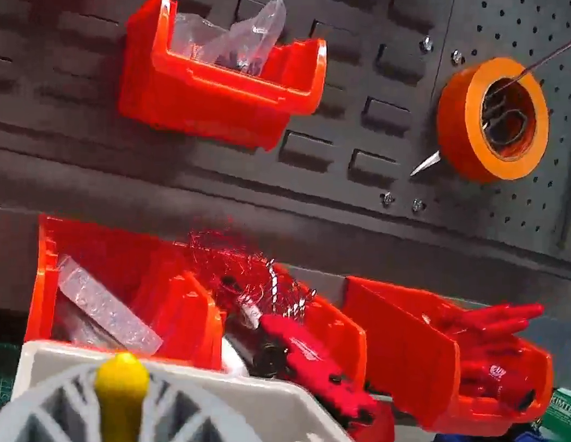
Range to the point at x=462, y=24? Roughly 0.560 meters from the viewpoint.
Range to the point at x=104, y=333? Roughly 0.308 meters from the viewpoint.
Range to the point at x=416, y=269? Roughly 0.595 meters from the viewpoint.
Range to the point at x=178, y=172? Roughly 0.460 meters from the viewpoint.
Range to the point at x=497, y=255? Roughly 0.635 meters from the viewpoint.
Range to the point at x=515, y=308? Roughly 0.470 meters from the viewpoint.
